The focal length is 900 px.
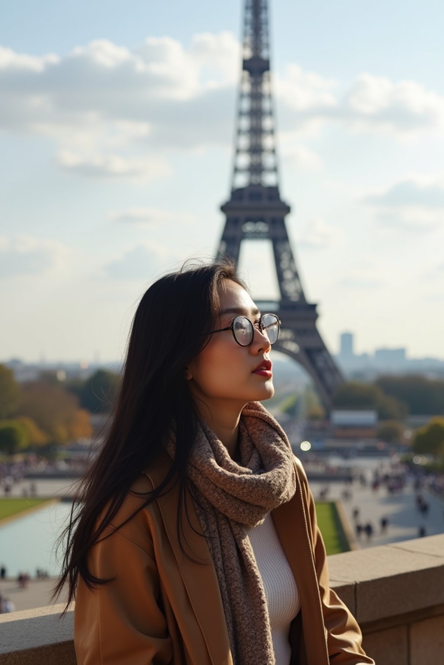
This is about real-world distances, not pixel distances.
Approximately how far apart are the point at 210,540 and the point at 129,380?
1.67 ft

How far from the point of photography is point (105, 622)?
229 cm

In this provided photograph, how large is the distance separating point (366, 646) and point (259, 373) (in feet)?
4.94

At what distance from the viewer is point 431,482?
114ft

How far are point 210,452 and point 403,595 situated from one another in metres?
1.54

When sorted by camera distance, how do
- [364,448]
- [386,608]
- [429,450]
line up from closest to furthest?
[386,608] → [429,450] → [364,448]

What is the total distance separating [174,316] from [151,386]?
212 millimetres

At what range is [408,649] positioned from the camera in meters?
3.72

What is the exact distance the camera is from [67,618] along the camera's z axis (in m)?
3.06

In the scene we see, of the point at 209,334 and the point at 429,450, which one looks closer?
the point at 209,334

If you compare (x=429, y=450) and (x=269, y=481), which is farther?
(x=429, y=450)

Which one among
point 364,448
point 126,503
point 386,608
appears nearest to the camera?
point 126,503

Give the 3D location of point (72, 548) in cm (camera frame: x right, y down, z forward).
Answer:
(-42, 60, 250)

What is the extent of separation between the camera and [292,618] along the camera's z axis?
8.97 ft

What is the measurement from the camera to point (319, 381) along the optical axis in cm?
4997

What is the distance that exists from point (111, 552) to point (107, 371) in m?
64.0

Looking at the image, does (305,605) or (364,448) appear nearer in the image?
(305,605)

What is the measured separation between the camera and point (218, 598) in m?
2.37

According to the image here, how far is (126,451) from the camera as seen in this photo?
250cm

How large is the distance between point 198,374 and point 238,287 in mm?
310

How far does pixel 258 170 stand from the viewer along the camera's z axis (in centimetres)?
4869

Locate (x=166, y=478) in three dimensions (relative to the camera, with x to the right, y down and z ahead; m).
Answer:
(-0.15, 0.40, 2.42)

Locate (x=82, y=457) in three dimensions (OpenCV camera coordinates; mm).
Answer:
(-512, 458, 3283)
